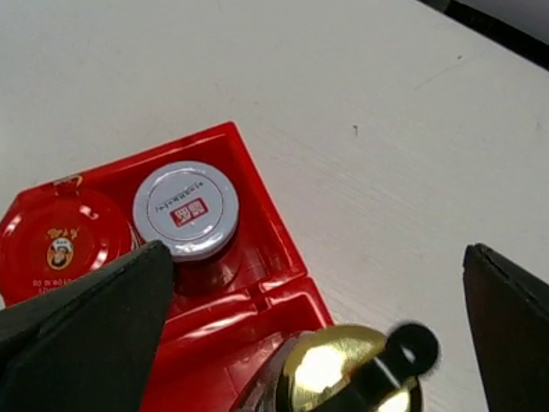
Checking: how far is point (535, 21) from my camera right now in inches?
20.3 inches
For this image, determine the depth of the red divided plastic bin at pixel (208, 333). Give it in inches.
12.6 inches
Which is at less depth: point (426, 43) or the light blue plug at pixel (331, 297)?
light blue plug not found
How far is point (136, 335) from me, looking through this camera in inches?
5.1 inches
